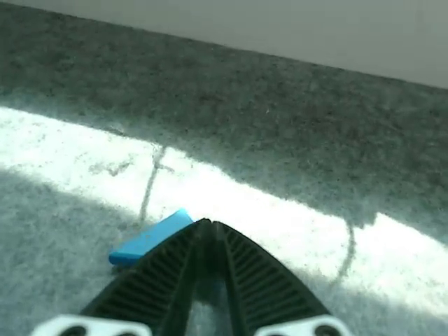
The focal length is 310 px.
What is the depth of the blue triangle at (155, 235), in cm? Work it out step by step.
Physical size: about 3.4 cm
Endpoints: (113, 264), (187, 214)
Apparent size = sqrt((187 - 113)^2 + (264 - 214)^2) = 89 px
Distance from the camera = focal length * physical size / apparent size = 310 * 3.4 / 89 = 11.8 cm
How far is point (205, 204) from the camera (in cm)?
14.3
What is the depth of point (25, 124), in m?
0.169
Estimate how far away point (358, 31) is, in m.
0.209
